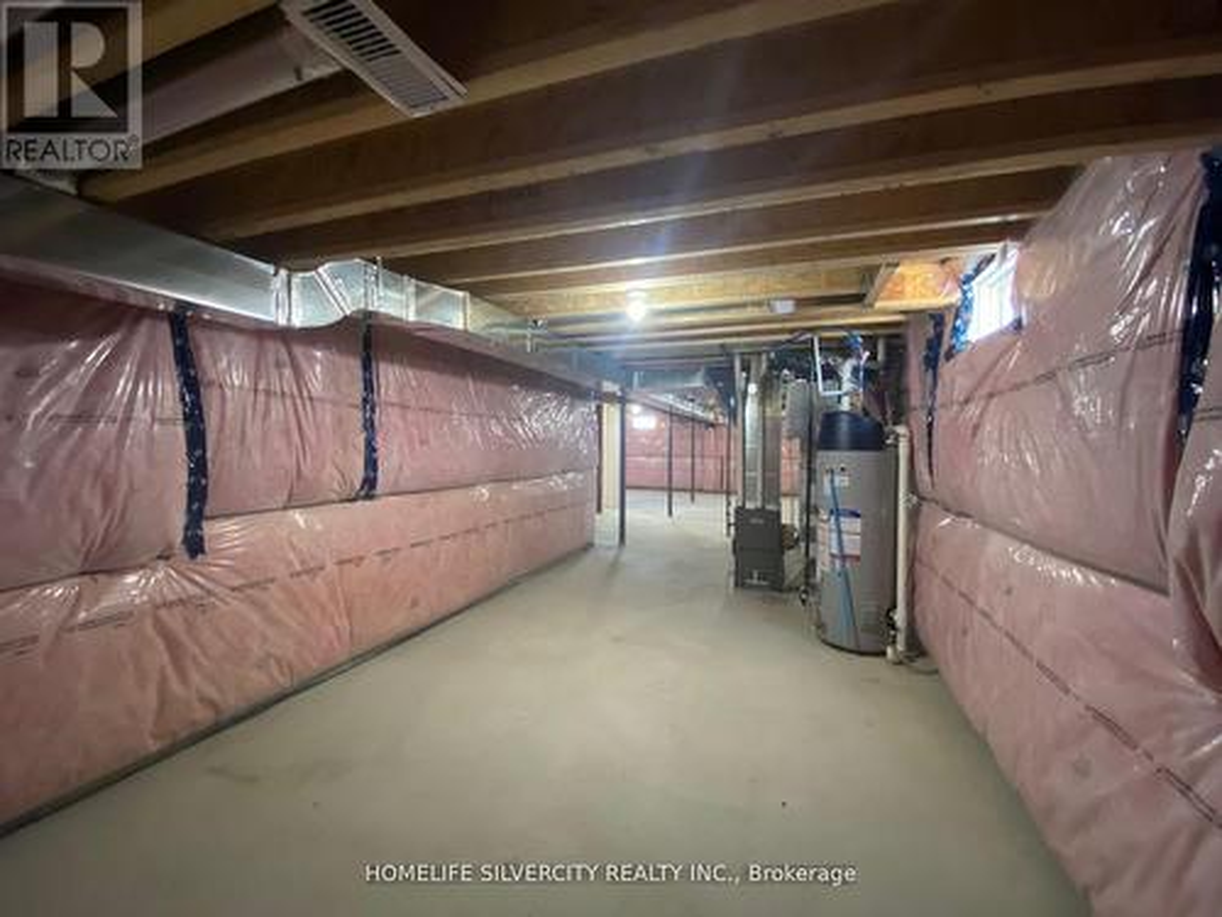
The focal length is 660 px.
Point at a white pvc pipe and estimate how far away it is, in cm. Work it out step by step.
Location: (900, 546)
Edge pixels: (900, 661), (903, 426)
Apparent span = √((903 - 900)² + (661 - 426)²) = 235 px
Real span ≈ 145.4 cm
Depth = focal length × real span / apparent span = 660 × 145.4 / 235 = 408.4 cm
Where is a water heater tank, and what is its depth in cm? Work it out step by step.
Location: (854, 531)
Edge pixels: (849, 412), (856, 651)
Apparent span = √((856 - 849)² + (651 - 412)²) = 239 px
Real span ≈ 154.6 cm
Depth = focal length × real span / apparent span = 660 × 154.6 / 239 = 426.9 cm
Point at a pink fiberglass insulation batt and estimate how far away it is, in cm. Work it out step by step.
Location: (1081, 375)
Edge pixels: (1037, 541), (1140, 160)
Apparent span = √((1140 - 1037)² + (541 - 160)²) = 395 px
Real span ≈ 137.7 cm
Depth = focal length × real span / apparent span = 660 × 137.7 / 395 = 230.1 cm
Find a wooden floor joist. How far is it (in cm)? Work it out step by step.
Location: (758, 228)
Edge pixels: (397, 267), (1066, 184)
Apparent span = √((1066 - 397)² + (267 - 184)²) = 674 px
Real span ≈ 313.1 cm
Depth = focal length × real span / apparent span = 660 × 313.1 / 674 = 306.6 cm
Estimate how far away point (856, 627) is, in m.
4.26
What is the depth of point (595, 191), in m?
2.87
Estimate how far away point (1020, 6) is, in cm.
200.4
